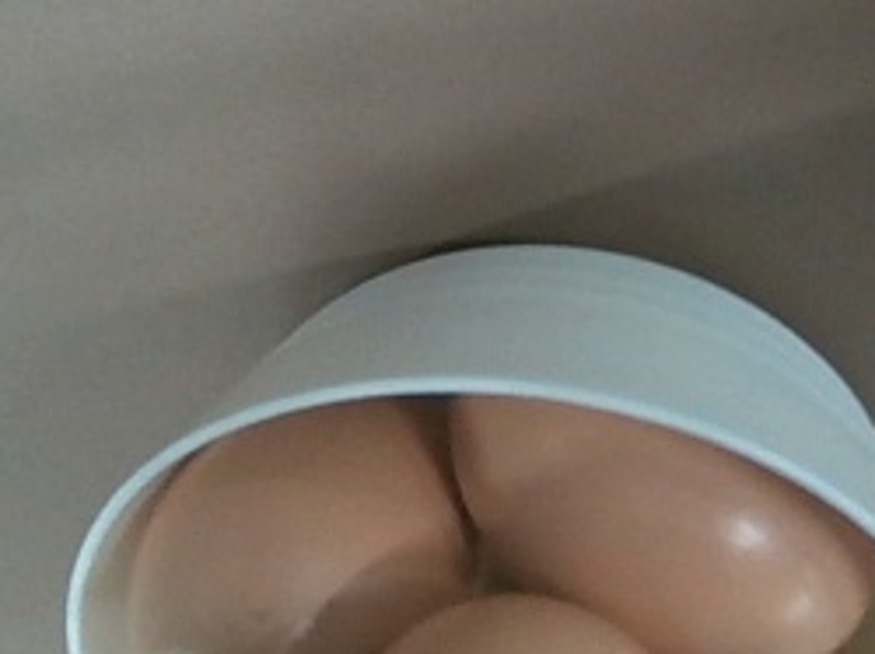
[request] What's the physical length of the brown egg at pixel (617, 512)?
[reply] My estimate is 52 mm.
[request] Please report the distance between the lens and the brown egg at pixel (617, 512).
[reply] Close to 152 mm.
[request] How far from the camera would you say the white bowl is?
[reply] Depth: 153 mm.
